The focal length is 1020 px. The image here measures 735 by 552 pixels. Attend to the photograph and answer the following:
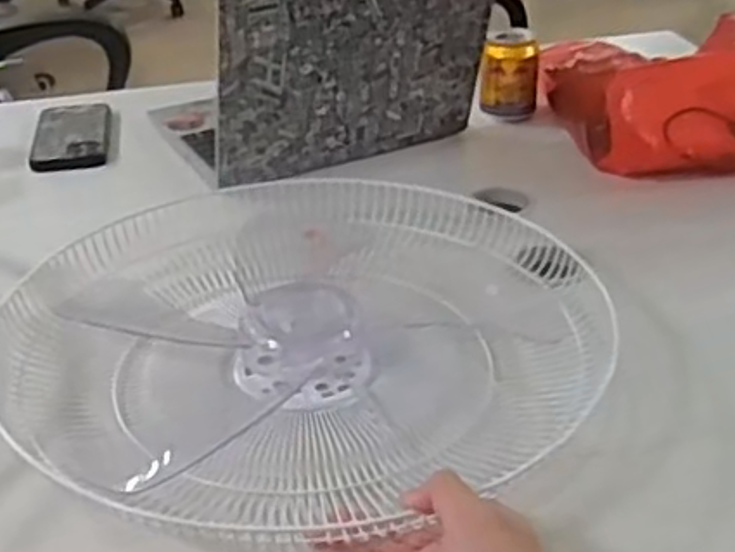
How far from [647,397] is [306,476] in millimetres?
238

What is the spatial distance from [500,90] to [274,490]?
0.67 metres

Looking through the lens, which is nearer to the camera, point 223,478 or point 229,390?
point 223,478

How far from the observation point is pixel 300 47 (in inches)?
38.32

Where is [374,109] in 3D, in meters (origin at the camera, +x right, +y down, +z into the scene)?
(0.007, -0.174, 1.079)

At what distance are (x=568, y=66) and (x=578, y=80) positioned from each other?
37 mm

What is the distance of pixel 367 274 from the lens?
890mm

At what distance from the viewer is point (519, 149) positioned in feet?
3.70

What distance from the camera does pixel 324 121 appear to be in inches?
41.59

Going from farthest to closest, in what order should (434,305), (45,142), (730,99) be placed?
(45,142)
(730,99)
(434,305)

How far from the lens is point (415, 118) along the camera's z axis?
3.674ft

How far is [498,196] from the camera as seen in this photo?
1.02 meters

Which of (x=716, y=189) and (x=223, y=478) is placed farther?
(x=716, y=189)

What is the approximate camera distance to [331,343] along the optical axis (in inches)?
29.48

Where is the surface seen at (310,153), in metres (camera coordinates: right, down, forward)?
(-0.060, -0.129, 1.075)

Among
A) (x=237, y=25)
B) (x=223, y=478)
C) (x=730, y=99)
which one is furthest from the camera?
(x=730, y=99)

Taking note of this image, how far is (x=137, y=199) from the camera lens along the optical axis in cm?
102.7

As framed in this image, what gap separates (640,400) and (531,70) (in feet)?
1.86

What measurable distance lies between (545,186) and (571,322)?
29.9cm

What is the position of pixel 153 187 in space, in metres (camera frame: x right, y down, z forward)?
(-0.222, -0.091, 1.055)

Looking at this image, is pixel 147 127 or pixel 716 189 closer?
pixel 716 189

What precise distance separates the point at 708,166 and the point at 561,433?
0.46m

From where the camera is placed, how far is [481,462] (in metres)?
0.65
